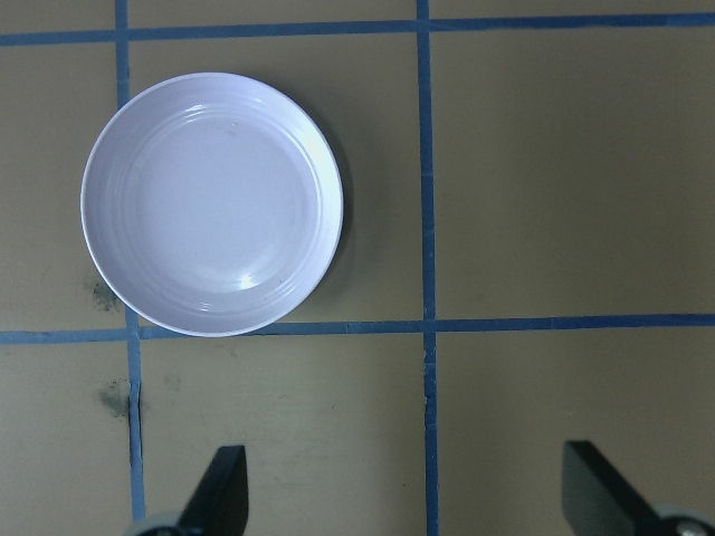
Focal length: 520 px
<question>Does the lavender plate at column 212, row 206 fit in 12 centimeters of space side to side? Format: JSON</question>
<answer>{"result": false}</answer>
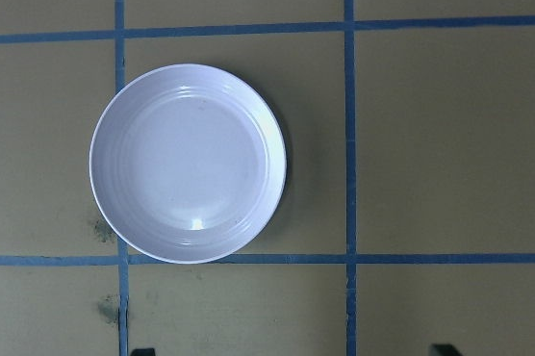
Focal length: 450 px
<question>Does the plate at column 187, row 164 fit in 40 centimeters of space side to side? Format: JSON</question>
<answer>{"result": true}</answer>
